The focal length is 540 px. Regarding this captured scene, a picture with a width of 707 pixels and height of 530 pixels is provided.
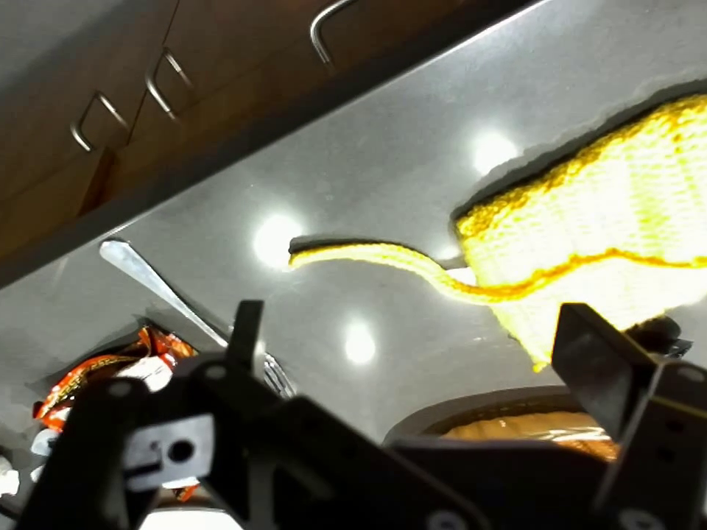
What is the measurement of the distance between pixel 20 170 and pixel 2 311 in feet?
0.926

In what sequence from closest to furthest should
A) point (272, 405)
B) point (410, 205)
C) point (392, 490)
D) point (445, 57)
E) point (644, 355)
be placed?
point (392, 490) → point (272, 405) → point (644, 355) → point (445, 57) → point (410, 205)

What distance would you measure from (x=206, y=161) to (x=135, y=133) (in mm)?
203

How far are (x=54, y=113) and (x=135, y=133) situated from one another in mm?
323

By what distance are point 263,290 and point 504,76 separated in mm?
205

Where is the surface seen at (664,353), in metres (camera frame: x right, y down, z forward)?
(0.269, 0.077, 0.492)

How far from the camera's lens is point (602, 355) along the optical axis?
0.141m

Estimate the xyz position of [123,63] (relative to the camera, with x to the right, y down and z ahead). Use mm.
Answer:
(-316, -277, 721)

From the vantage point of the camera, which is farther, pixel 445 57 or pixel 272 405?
pixel 445 57

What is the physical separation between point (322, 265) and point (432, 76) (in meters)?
0.143

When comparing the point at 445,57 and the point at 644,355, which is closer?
the point at 644,355

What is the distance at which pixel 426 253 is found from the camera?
0.377 metres

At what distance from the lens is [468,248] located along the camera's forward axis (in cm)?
35.7

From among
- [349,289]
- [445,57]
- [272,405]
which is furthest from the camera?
[349,289]

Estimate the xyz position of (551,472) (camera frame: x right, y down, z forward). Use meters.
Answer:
(0.033, 0.034, 0.092)

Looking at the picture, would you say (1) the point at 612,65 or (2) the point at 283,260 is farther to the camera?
(2) the point at 283,260

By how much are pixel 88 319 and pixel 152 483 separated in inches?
12.29

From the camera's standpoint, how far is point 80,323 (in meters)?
0.382

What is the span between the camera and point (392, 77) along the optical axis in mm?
291

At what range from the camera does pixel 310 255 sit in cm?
35.7

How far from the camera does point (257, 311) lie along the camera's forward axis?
0.147 m

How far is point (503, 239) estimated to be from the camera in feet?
1.130

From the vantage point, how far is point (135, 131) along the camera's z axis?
48.9 centimetres
